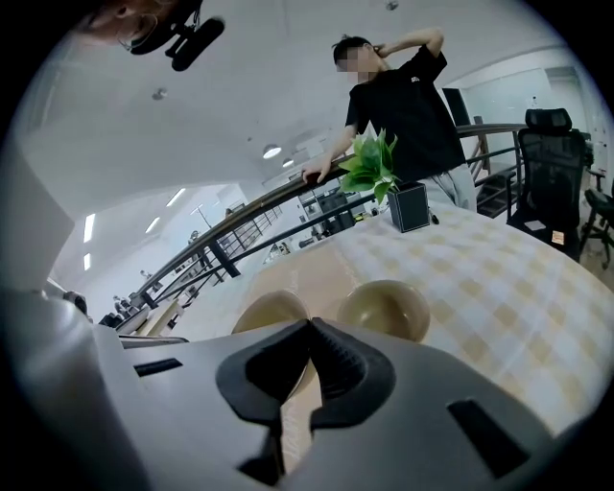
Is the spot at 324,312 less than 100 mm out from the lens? Nope
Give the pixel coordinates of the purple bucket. No purple bucket in view, so I can't say.
